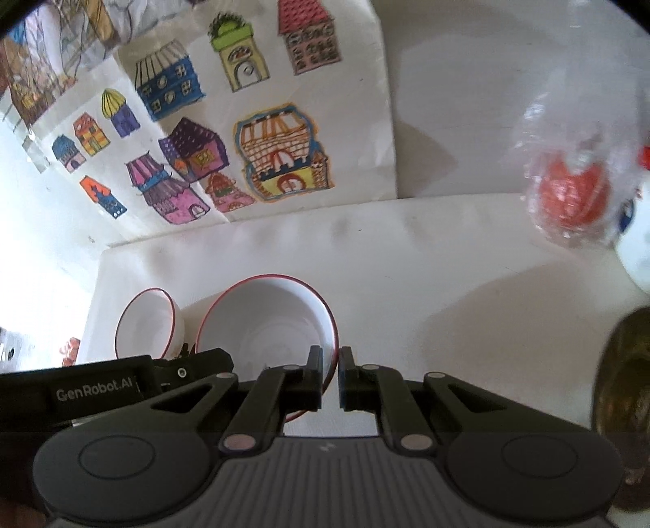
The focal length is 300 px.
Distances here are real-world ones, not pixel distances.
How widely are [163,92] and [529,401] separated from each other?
0.37 metres

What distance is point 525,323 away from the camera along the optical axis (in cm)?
19.6

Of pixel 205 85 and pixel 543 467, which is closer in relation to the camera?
pixel 543 467

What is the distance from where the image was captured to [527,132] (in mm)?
188

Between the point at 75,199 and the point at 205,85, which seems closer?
the point at 205,85

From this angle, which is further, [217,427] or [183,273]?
[183,273]

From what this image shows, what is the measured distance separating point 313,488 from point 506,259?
24.5 centimetres

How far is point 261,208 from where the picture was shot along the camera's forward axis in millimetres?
304

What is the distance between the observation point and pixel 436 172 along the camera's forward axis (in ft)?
0.84

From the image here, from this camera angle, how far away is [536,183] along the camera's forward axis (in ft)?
0.68

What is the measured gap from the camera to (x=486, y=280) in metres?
0.22

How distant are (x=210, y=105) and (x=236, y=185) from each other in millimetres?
90

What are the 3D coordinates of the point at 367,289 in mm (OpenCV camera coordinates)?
(32, 6, 247)

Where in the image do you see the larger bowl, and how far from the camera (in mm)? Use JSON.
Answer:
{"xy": [266, 325], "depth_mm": 172}

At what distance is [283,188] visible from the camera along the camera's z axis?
278 millimetres

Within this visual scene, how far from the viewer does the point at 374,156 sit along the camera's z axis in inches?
9.54

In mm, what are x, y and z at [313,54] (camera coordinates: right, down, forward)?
(-11, -159, 166)

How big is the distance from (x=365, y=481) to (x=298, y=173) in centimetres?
25.9
